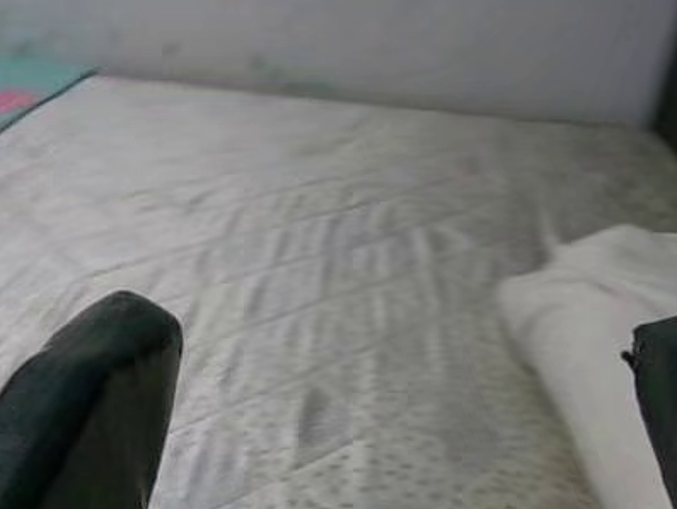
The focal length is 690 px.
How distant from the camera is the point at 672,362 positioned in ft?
0.299

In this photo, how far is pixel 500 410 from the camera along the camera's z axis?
2.255 ft

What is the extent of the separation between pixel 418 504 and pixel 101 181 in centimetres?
73.0

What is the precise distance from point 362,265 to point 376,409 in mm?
277

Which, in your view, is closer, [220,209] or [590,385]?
[590,385]

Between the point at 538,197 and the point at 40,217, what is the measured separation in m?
0.757

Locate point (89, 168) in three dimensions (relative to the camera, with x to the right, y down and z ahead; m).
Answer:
(-0.387, -0.132, 1.116)

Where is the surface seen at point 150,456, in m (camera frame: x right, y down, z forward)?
(-0.023, 0.025, 0.086)

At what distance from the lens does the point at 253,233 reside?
3.170 ft

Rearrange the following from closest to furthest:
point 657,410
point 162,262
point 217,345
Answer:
point 657,410 → point 217,345 → point 162,262

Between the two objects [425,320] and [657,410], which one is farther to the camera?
[425,320]

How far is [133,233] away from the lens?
94.2 centimetres

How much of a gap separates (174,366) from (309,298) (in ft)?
2.431

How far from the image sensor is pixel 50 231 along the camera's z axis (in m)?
0.933

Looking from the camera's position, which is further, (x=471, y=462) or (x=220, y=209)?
(x=220, y=209)

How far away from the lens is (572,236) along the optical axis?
1.037m

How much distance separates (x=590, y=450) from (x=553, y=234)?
536 mm

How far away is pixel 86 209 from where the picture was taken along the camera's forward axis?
0.993m

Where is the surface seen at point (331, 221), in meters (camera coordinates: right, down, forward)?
(-0.008, -0.045, 1.016)

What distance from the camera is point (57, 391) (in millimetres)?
67

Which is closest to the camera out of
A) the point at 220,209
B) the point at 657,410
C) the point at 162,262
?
the point at 657,410

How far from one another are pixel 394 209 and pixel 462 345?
0.342 metres

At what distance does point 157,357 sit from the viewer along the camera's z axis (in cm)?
8.5
